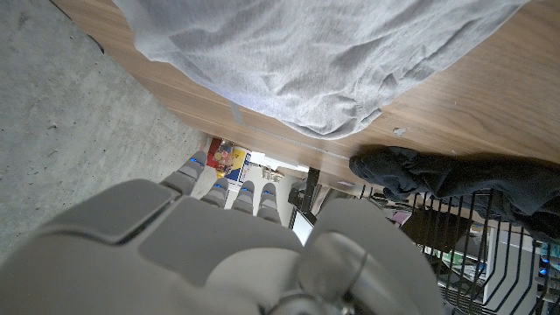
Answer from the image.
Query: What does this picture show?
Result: A grey robot hand reaches over a wood-grain surface with a light grey piece of clothing on it, beside a dark cloth draped on a black wire basket.
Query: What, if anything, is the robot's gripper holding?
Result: The gripper doesn't appear to be holding anything.
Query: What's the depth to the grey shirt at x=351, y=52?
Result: From the lens, the grey shirt at x=351, y=52 is about 15.8 cm away.
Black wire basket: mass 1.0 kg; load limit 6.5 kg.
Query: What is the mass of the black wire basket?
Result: 1.0 kg
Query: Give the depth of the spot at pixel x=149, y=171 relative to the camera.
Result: The picture puts the spot at pixel x=149, y=171 at a depth of 57.6 cm.
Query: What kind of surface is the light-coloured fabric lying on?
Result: It is lying on a brown wood-grain surface.
